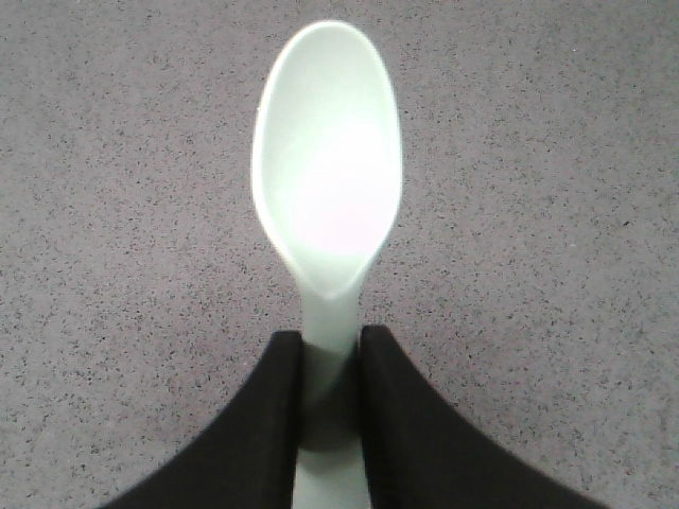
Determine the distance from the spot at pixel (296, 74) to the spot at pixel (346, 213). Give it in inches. The spot at pixel (296, 74) and the spot at pixel (346, 213) are 1.3 inches apart.
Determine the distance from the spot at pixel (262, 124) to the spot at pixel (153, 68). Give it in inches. The spot at pixel (262, 124) and the spot at pixel (153, 68) are 17.3 inches apart.
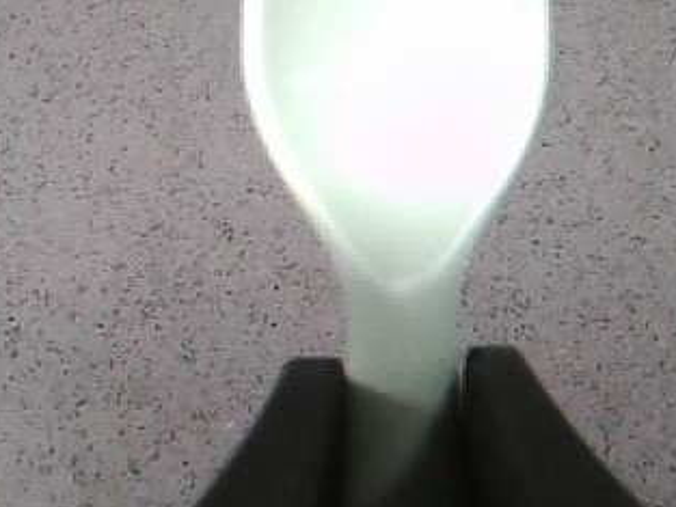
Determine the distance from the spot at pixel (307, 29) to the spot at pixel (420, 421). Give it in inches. The spot at pixel (307, 29) and the spot at pixel (420, 421) are 1.7 inches apart.
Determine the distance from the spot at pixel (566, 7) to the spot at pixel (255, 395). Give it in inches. The spot at pixel (566, 7) and the spot at pixel (255, 395) are 8.4 inches apart.
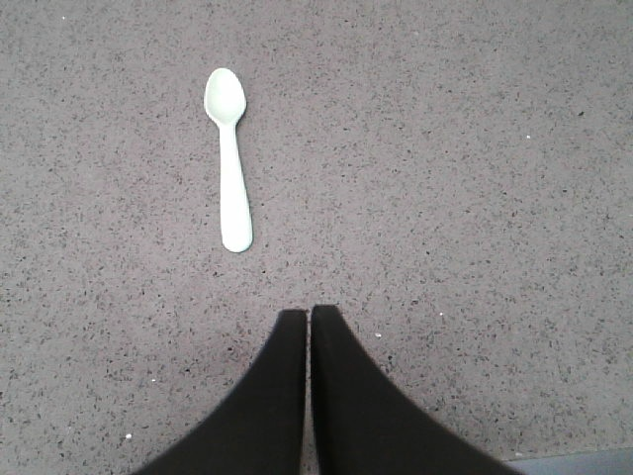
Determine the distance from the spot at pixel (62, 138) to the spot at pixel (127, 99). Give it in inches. The spot at pixel (62, 138) and the spot at pixel (127, 99) are 2.3 inches apart.
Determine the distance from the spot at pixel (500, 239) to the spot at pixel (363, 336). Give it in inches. The spot at pixel (500, 239) and the spot at pixel (363, 336) are 4.9 inches apart.
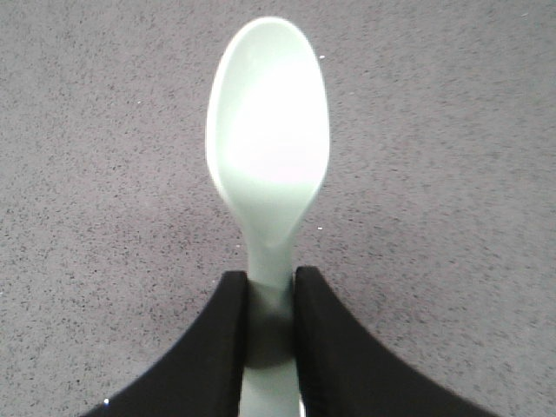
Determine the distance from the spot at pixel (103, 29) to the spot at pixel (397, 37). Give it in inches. The spot at pixel (103, 29) and the spot at pixel (397, 37) are 12.3 inches apart.
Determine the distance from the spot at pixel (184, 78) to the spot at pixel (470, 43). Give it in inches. The spot at pixel (184, 78) and the spot at pixel (470, 43) are 11.9 inches apart.
